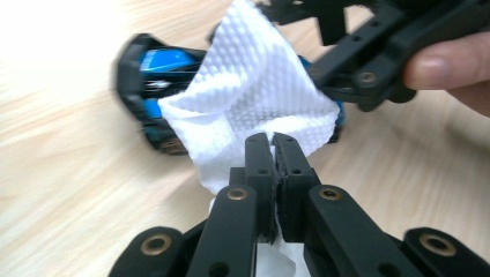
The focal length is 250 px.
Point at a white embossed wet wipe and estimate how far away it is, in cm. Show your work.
Location: (254, 98)
Endpoints: (185, 146), (297, 58)
Size in pixels = sqrt((297 - 185)^2 + (146 - 58)^2) = 142 px
Real size: about 5.7 cm
Depth = focal length * real size / size in pixels = 250 * 5.7 / 142 = 10.0 cm
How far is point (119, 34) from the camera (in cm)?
18.9
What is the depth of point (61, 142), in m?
0.13
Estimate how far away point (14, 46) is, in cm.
16.0
